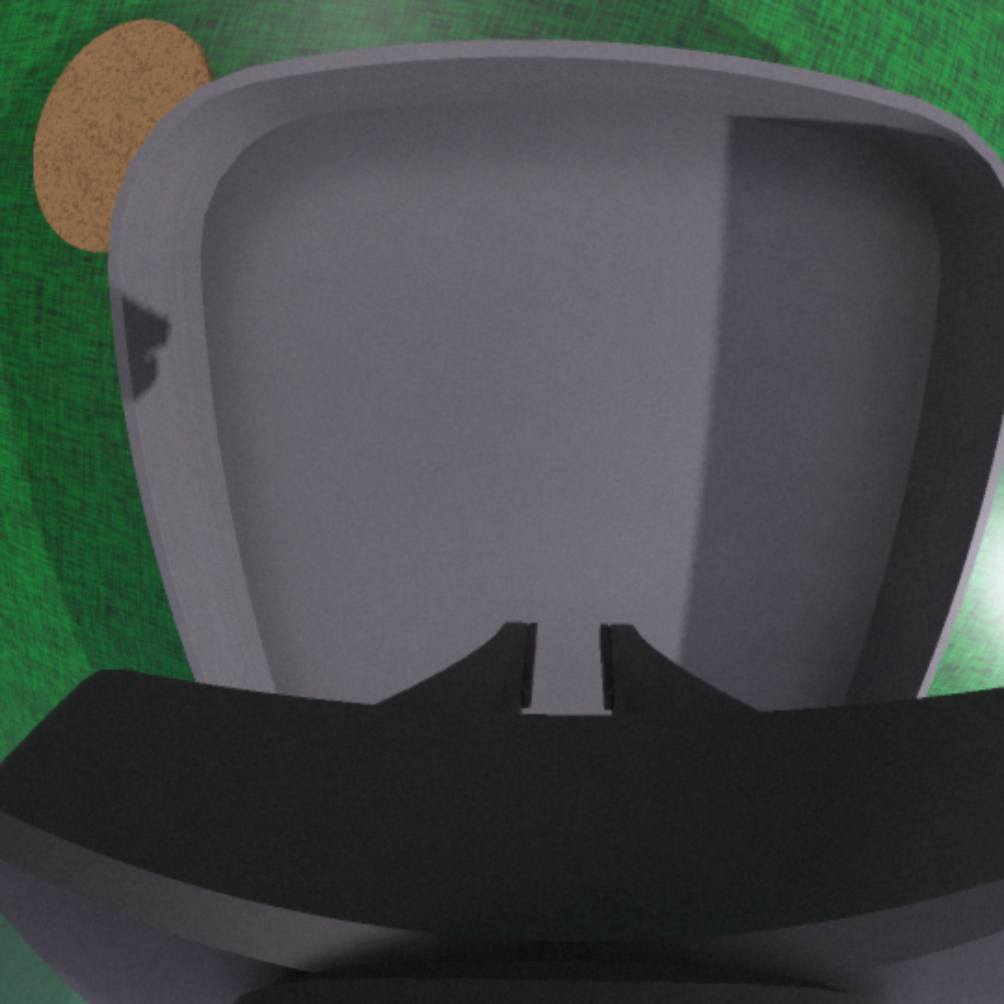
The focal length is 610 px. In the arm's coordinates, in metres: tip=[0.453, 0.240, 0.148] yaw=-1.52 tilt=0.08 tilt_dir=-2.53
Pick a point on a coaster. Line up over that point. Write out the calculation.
Coaster: pixel (108, 121)
Where the gripper would land: (560, 486)
Gap right in the image ≈ -0.162 m
Gap up in the image ≈ 0.140 m
Image right, in the arm's axes = (cos(yaw), sin(yaw)) = (cos(-1.52), sin(-1.52)) = (0.051, -0.999)
Image up, in the arm's axes = (-sin(yaw), cos(yaw)) = (0.999, 0.051)
Move = gap right * image right + gap up * image up = -0.162 * (0.051, -0.999) + 0.140 * (0.999, 0.051) = (0.132, 0.169) m
New position = tip + move = (0.453, 0.240) + (0.132, 0.169) = (0.585, 0.409) m
Distance to move = sqrt(0.132^2 + 0.169^2) = 0.214 m
Lined up before the move (within 0.02 m)? 0.214 >= 0.02, so no
